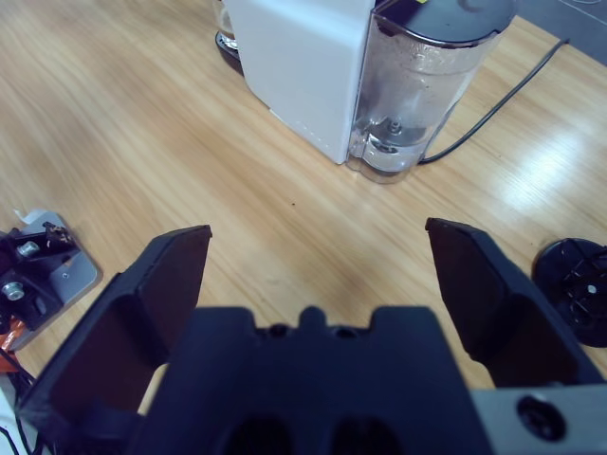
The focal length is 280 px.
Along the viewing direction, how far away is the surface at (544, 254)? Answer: 11.5 in
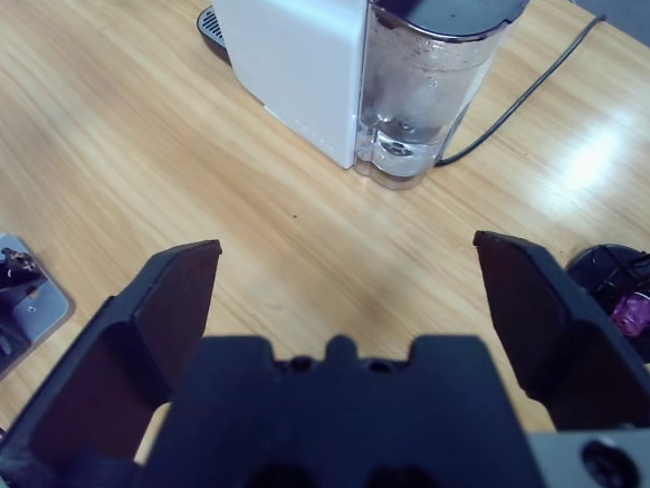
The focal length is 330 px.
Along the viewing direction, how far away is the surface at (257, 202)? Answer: 13.3 in
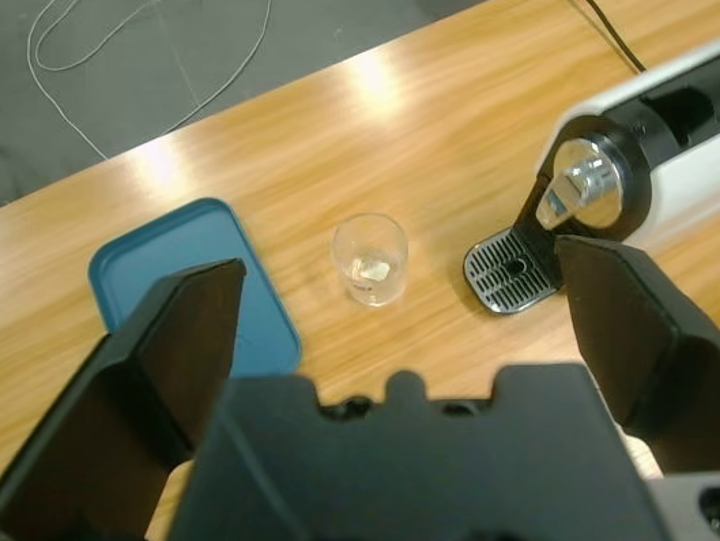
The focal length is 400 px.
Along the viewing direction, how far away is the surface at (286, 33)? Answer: 62.4 in
